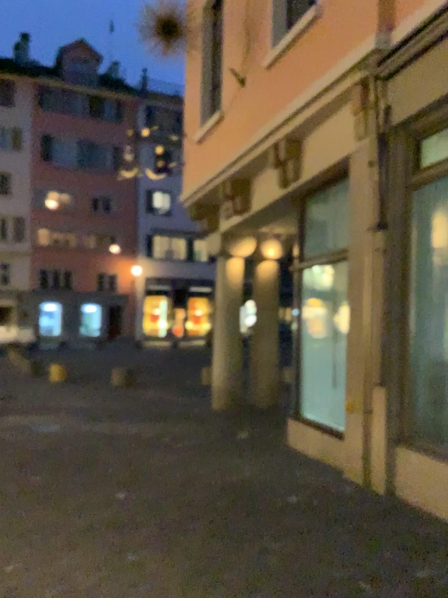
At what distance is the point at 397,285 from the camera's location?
4.98 metres

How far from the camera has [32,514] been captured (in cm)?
437

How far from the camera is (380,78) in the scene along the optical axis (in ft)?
16.7

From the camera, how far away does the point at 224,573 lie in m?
3.33

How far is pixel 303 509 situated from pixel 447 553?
3.80 feet

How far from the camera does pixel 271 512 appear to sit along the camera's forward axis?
4.47m

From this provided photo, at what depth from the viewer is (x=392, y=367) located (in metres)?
4.94

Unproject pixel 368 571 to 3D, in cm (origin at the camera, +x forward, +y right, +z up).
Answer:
(335, 77, -144)

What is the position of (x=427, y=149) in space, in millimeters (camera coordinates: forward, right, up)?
(4807, 1510, 1106)

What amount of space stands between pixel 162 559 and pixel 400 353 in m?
2.45

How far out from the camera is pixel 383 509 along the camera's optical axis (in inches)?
179

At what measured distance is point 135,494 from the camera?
4.93 m

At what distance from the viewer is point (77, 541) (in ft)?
12.6

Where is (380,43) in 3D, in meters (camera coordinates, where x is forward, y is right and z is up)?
(4.95, 1.19, 1.94)
